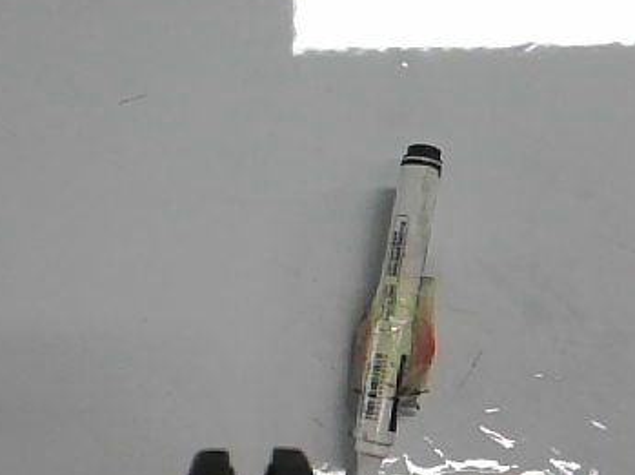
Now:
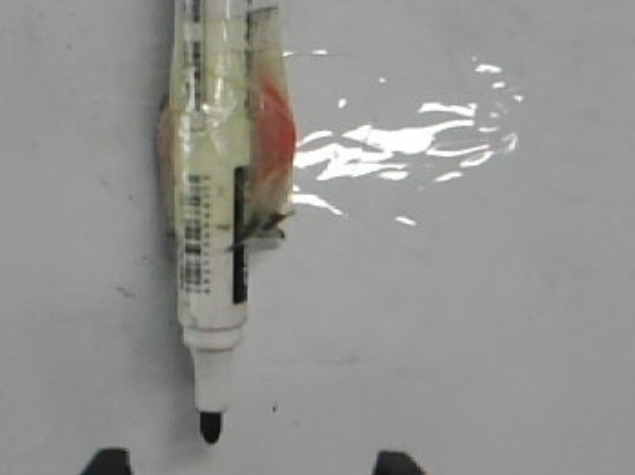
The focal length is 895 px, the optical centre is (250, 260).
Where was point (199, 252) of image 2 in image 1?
[374, 396]
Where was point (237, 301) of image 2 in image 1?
[391, 430]
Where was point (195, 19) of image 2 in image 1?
[393, 274]
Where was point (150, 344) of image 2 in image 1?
[327, 457]
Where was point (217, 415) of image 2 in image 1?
out of view
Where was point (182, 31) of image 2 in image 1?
[385, 279]
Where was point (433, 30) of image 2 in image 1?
[521, 308]
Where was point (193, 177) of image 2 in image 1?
[378, 355]
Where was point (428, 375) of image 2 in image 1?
out of view
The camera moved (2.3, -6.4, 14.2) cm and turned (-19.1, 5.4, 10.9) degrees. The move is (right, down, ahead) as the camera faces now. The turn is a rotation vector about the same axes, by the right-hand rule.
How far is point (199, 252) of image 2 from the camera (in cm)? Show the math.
Same point in image 1: (374, 396)
Lens distortion: small
With the camera's turn undone = (374, 396) rotated by (19.1, -5.4, -10.9) degrees = (284, 78)
Disparity in y = 78 - 252 = -174 px
Pixels from centre = 78 - 260 = -182 px
Depth = (focal length * move down - pixels from centre * move ahead) / disparity = (895 * (-6.4) - (-182) * 14.2) / (-174) = (-5728 - (-2584.4)) / (-174) = -3143.6 / (-174) = 18.1 cm
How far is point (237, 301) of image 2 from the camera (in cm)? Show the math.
Same point in image 1: (391, 430)
Lens distortion: small
With the camera's turn undone = (391, 430) rotated by (19.1, -5.4, -10.9) degrees = (306, 109)
Disparity in y = 109 - 301 = -192 px
Pixels from centre = 109 - 260 = -151 px
Depth = (focal length * move down - pixels from centre * move ahead) / disparity = (895 * (-6.4) - (-151) * 14.2) / (-192) = (-5728 - (-2144.2)) / (-192) = -3583.8 / (-192) = 18.7 cm
